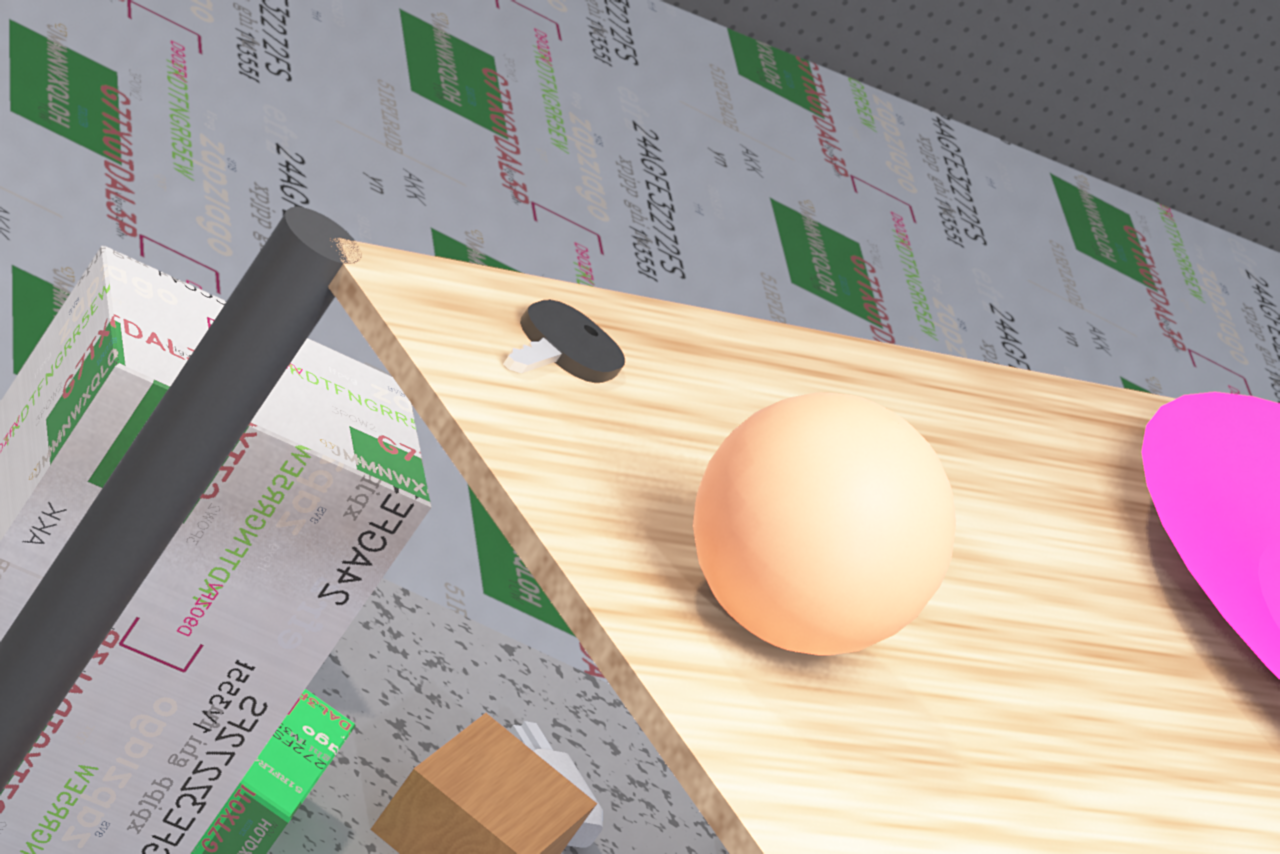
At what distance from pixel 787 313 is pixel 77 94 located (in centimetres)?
71.3

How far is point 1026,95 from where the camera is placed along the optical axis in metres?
5.112

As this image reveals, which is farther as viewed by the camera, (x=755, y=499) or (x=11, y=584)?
(x=11, y=584)

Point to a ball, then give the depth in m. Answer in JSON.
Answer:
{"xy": [824, 523], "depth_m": 1.153}

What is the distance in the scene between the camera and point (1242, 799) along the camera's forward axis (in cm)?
126.3

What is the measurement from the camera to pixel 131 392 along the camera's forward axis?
55.60 inches

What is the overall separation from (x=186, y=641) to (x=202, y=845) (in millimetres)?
143

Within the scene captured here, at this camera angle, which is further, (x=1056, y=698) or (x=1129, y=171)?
(x=1129, y=171)

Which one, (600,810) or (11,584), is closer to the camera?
(11,584)

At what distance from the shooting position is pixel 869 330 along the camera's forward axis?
4581 millimetres

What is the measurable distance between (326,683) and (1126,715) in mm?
498

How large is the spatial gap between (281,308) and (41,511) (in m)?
0.226

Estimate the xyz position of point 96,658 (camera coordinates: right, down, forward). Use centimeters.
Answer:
(-14.5, 6.2, 145.6)

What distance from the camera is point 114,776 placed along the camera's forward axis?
1478mm

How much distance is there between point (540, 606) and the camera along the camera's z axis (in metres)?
3.838

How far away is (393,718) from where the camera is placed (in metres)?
1.721

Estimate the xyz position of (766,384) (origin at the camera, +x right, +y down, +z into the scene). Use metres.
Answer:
(0.030, -0.010, 1.298)

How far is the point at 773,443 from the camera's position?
1.162 metres
